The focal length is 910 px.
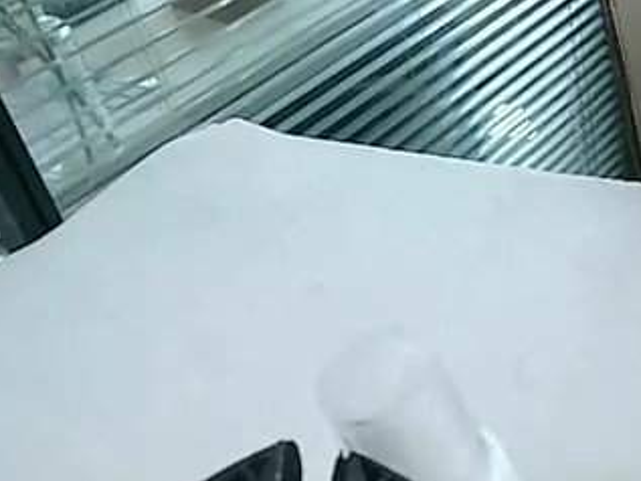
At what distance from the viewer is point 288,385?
0.504m

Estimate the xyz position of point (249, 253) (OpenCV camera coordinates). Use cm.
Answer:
(-4.9, 0.9, 63.5)

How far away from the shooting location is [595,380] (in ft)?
1.462

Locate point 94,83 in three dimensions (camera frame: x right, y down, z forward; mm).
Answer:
(-218, -150, 907)

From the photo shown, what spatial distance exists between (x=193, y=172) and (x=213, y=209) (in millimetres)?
77

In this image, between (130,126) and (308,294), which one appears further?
(130,126)

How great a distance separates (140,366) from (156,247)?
0.140 m

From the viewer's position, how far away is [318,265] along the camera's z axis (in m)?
0.597

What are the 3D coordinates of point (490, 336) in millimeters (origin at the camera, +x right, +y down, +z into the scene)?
(94, 53, 495)

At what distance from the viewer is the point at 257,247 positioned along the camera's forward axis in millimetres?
640

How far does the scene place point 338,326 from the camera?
0.538 m

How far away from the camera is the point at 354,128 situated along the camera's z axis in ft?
3.777

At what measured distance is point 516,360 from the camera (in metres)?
0.472

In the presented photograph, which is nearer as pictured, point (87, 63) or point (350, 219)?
point (350, 219)

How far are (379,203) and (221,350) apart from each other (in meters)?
0.170

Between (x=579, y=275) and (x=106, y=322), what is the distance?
307 mm

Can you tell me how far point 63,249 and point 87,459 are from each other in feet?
0.844

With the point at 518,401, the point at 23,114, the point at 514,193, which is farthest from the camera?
the point at 23,114

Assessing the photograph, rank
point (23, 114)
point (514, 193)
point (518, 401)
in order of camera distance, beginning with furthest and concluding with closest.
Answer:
point (23, 114), point (514, 193), point (518, 401)

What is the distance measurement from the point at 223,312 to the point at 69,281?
0.147 meters

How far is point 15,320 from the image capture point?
0.642 meters

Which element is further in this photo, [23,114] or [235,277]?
[23,114]

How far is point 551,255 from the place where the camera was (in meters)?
0.541
